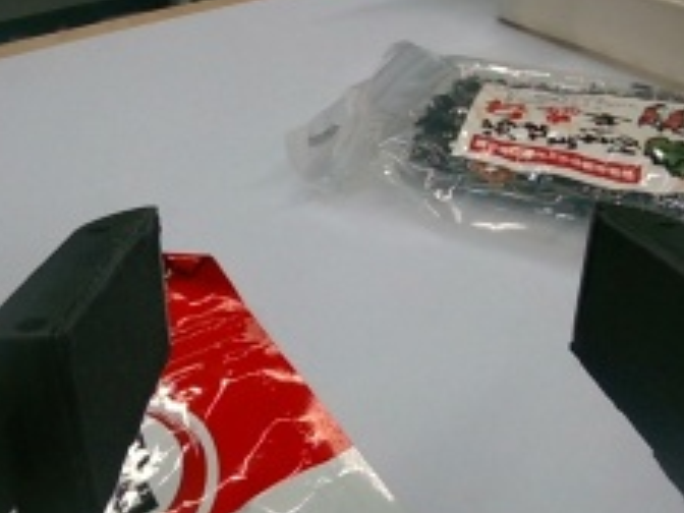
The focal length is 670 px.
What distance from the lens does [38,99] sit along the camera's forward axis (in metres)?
0.380

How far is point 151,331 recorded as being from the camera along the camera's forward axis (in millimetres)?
98

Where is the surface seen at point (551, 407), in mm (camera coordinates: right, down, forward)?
(70, 51, 220)

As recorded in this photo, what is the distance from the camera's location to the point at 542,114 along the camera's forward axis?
0.350 m

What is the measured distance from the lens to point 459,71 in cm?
41.4

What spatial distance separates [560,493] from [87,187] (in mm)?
241

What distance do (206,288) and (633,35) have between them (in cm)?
35.1

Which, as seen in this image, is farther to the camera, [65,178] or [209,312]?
[65,178]

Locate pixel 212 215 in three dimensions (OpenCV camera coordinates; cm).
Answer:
(-5.8, -1.8, 29.8)

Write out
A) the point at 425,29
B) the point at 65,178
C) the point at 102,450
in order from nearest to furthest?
the point at 102,450 → the point at 65,178 → the point at 425,29

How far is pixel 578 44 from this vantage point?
1.562 ft

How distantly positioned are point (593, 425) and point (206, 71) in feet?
1.046

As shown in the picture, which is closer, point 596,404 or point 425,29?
point 596,404

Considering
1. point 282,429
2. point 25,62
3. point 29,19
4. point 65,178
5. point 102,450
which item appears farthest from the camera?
point 29,19

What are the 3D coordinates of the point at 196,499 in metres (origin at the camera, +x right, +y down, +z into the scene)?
(-0.040, 0.067, 0.180)

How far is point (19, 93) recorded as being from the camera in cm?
38.6

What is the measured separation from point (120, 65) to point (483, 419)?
0.332 meters

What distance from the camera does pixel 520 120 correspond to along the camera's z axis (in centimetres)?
34.2

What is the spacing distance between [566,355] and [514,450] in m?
0.051

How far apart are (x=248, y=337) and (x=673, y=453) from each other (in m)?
0.159

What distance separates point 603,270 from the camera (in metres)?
0.102

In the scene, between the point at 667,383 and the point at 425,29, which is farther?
the point at 425,29

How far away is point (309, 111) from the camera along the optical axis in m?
0.387
